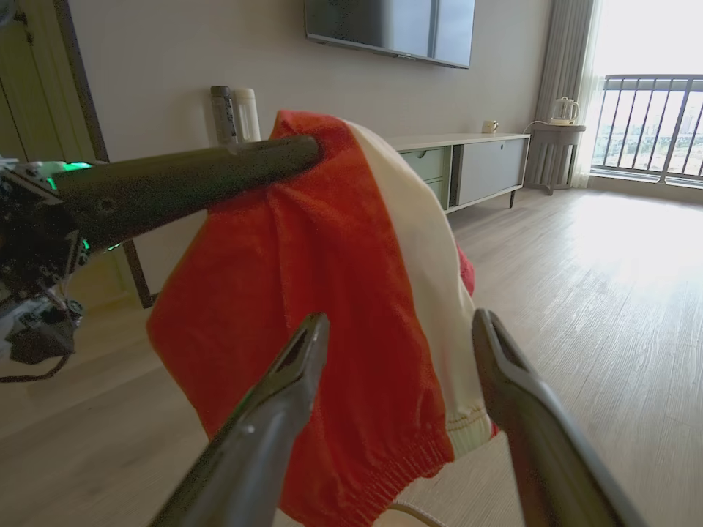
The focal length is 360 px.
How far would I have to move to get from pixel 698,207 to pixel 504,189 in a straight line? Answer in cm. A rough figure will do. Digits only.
157
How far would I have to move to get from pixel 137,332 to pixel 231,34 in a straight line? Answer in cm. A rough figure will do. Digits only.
105
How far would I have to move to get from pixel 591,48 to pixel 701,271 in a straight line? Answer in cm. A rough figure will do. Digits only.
208
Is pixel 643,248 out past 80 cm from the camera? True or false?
true
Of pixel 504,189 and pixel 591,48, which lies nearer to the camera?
pixel 504,189
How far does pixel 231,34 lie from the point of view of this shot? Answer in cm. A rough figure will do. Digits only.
129
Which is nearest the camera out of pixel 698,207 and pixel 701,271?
pixel 701,271
